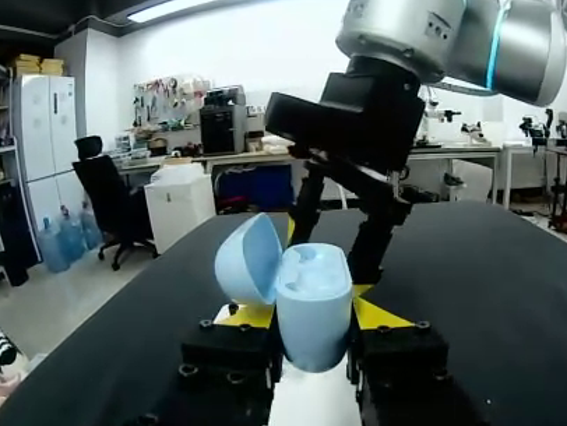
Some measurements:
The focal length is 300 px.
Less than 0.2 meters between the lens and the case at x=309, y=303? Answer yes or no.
yes
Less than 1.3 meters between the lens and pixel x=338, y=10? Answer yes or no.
no
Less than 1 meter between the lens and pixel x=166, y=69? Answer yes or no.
no
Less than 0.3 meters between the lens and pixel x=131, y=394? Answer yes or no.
yes
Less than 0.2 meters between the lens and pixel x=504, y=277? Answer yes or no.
no
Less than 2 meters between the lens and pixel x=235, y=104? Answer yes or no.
no
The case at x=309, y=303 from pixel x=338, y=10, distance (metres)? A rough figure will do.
3.4 meters
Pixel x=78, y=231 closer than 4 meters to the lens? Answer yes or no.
yes
